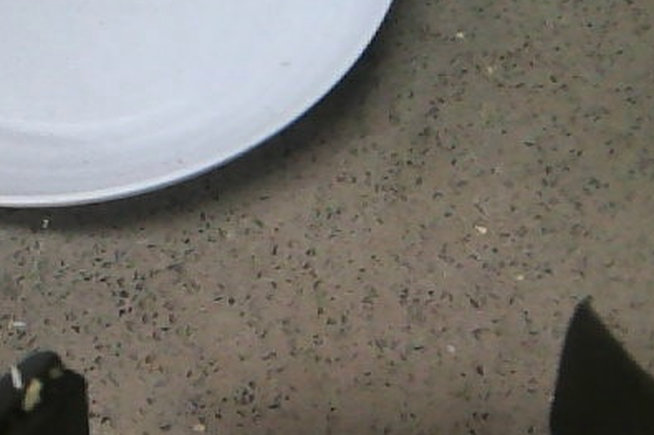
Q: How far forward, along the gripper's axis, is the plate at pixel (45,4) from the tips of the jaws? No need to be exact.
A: 19 cm
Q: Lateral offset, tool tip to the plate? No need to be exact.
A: Left by 9 cm
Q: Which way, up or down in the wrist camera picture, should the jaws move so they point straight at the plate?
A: Up
